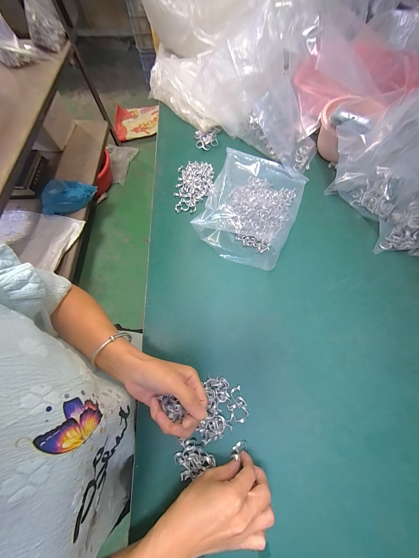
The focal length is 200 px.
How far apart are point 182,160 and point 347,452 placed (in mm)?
679

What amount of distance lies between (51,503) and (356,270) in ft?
1.753

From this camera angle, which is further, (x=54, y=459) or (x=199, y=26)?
(x=199, y=26)

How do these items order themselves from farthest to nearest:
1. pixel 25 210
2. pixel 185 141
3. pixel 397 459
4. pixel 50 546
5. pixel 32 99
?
pixel 25 210, pixel 32 99, pixel 185 141, pixel 397 459, pixel 50 546

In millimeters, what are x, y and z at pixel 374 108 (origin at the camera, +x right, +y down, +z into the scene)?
(318, -330, 378)

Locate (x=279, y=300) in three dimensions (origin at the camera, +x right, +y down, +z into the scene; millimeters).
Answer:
(138, 43, 386)

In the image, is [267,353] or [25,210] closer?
[267,353]

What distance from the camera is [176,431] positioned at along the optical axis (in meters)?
0.215

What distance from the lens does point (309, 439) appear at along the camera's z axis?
0.997 ft

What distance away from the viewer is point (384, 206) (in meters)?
0.446

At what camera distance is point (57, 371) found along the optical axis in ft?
0.577

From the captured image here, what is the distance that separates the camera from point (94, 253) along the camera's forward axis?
1246 millimetres

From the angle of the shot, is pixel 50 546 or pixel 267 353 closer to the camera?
pixel 50 546

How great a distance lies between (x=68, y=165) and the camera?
48.62 inches

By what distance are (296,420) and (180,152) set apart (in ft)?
2.106

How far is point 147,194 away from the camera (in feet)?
4.185

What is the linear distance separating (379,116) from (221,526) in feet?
2.252

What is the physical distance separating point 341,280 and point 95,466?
47.4 cm

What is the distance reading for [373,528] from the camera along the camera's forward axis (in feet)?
0.886

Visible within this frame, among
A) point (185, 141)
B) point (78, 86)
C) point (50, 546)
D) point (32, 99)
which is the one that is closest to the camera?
point (50, 546)

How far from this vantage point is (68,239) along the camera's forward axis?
3.244 feet

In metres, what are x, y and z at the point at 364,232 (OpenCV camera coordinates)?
(0.354, -0.107, 0.446)

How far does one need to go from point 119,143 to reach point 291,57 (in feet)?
4.892
